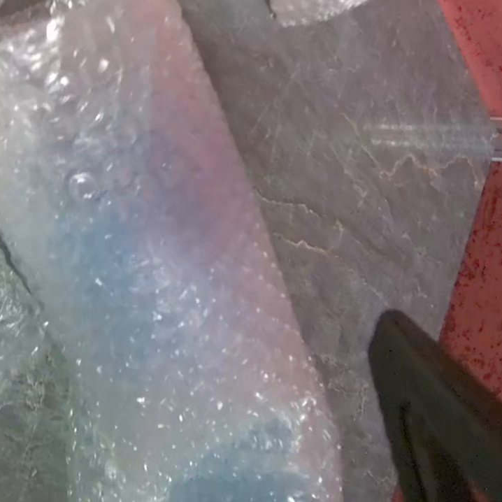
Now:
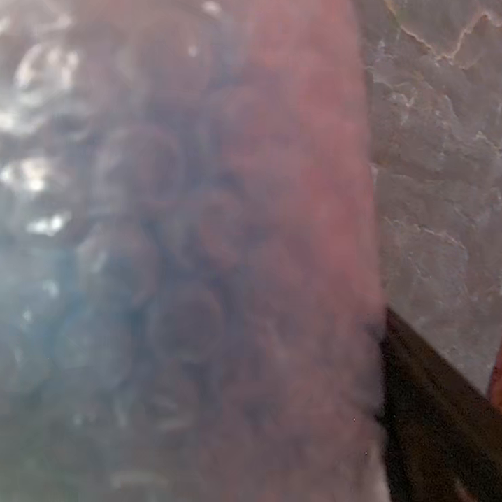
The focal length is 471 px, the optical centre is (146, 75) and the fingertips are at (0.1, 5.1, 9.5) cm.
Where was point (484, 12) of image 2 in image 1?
[410, 155]
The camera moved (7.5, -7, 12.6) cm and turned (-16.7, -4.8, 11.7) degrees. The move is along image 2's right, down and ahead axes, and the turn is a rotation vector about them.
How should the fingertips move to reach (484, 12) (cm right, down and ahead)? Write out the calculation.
Match in image 1: (410, 155)
Lens distortion: small, but non-square pixels can throw off triangulation
Depth ≈ 25.6 cm
Right of the camera ≈ 18.5 cm
Down from the camera ≈ -3.2 cm
Offset = (right, down, depth) - fingertips = (18.5, -3.2, 25.6) - (0.1, 5.1, 9.5) = (18.4, -8.3, 16.1) cm
Would the fingertips close on that exact spot? no
